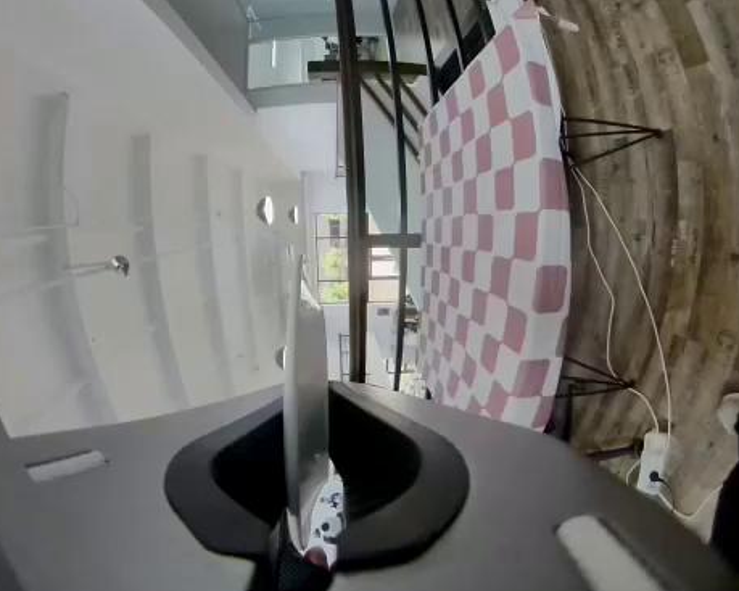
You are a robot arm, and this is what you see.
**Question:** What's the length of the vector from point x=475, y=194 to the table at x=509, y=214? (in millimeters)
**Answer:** About 134 mm.

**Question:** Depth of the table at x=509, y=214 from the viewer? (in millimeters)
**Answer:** About 444 mm.

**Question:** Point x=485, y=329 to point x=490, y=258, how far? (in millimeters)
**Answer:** About 162 mm.

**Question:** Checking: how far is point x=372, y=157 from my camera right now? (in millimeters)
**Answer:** About 2185 mm.

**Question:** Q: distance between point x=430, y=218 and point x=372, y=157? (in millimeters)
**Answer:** About 1744 mm.

